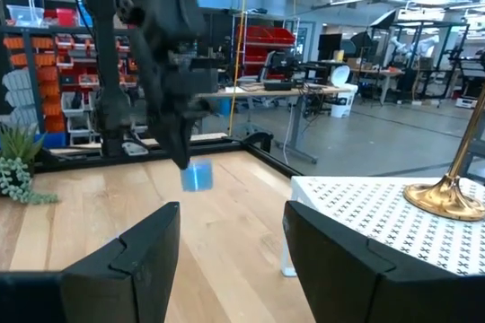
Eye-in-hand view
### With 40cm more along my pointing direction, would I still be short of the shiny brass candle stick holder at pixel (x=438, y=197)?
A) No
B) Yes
A)

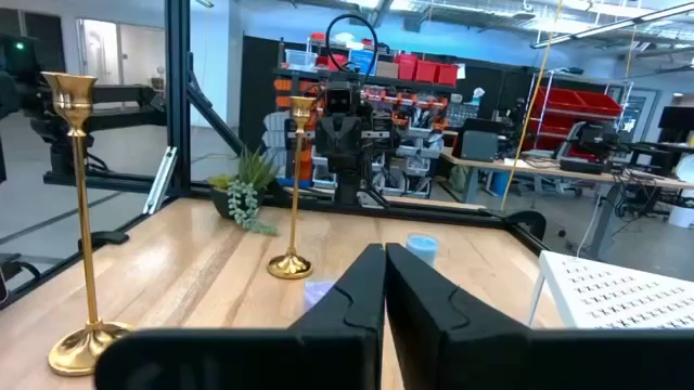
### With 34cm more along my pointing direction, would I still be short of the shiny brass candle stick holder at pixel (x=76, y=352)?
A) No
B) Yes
A)

